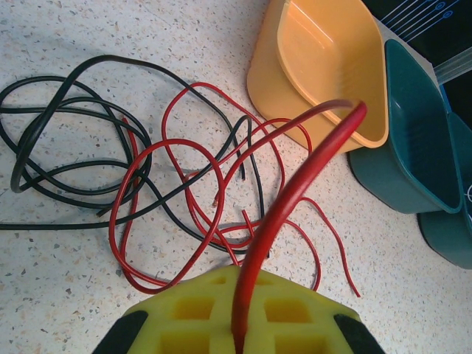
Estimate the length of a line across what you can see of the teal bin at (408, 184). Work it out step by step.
Real span ≈ 22.8 cm
Edges: (385, 45), (410, 213)
Span in pixels = sqrt((410 - 385)^2 + (213 - 45)^2) = 170 px
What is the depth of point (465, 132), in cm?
50.2
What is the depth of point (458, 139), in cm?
51.5
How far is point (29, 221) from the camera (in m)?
0.160
